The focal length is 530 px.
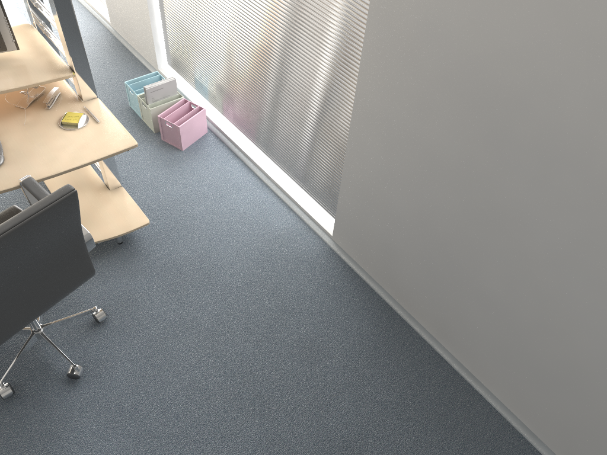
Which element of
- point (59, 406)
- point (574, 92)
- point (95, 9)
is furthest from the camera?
point (95, 9)

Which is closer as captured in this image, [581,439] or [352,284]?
[581,439]

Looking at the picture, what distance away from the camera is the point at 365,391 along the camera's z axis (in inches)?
94.4

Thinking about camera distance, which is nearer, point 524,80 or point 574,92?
point 574,92

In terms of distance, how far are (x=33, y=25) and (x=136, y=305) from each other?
4.90ft

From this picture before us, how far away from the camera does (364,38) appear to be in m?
2.04

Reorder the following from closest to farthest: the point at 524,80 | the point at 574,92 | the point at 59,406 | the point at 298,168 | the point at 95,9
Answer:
1. the point at 574,92
2. the point at 524,80
3. the point at 59,406
4. the point at 298,168
5. the point at 95,9

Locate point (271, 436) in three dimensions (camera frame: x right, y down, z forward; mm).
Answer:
(-135, 891, 2242)

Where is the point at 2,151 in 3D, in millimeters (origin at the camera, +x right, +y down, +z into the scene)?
(-1269, -318, 2212)

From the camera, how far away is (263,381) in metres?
2.40

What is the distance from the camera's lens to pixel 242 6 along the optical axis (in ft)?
9.04

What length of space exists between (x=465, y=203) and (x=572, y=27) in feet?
2.48

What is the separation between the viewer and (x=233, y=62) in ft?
10.1

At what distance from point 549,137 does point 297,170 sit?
5.44 feet

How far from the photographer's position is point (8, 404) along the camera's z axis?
2.26 m

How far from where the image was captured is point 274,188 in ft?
10.5

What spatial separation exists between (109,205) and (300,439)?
1.59 meters

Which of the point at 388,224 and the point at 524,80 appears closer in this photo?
the point at 524,80

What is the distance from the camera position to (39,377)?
235cm

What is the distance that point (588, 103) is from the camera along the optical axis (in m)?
1.46

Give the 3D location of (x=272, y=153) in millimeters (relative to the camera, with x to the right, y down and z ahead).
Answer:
(-186, -454, 3209)

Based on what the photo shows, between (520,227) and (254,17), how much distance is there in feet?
5.66

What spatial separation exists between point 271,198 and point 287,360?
1.07 meters
